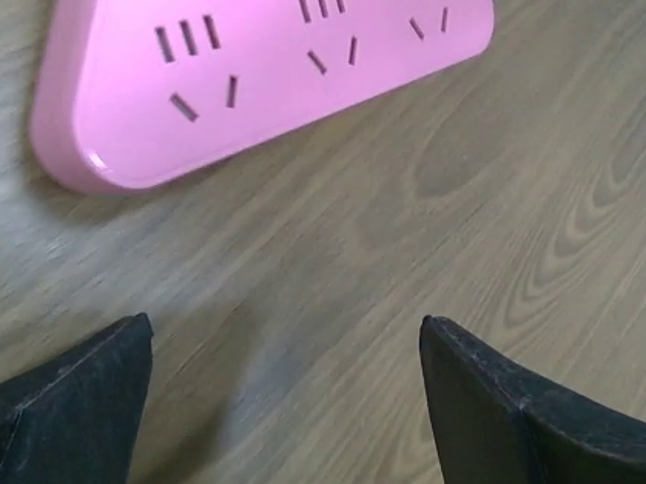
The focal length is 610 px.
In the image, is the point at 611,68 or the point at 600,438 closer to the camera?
the point at 600,438

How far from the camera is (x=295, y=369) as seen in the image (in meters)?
0.185

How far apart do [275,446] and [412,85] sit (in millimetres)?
136

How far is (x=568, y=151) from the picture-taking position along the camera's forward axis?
0.281 m

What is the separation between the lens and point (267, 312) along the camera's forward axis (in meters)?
0.181

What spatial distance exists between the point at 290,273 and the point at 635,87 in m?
0.241

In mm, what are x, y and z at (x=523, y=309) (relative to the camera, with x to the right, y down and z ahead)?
(84, 28, 253)

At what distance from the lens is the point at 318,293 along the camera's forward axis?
7.58 inches

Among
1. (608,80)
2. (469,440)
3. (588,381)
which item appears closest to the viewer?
(469,440)

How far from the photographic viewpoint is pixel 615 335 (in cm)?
29.2

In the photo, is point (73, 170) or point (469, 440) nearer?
point (469, 440)

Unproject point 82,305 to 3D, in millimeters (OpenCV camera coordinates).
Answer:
(-61, 16, 150)

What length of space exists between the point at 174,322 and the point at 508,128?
16.5 centimetres

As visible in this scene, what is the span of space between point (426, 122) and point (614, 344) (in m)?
0.152

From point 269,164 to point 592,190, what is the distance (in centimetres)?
17.9

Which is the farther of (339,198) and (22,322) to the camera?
(339,198)

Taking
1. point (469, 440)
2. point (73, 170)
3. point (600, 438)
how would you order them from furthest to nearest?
point (73, 170) → point (469, 440) → point (600, 438)

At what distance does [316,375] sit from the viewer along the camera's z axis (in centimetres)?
18.9

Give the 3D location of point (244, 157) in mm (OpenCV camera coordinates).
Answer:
(-24, -25, 181)

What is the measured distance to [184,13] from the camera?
140 mm

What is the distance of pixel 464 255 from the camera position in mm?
234

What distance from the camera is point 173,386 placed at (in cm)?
16.2

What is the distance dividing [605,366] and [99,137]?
252mm
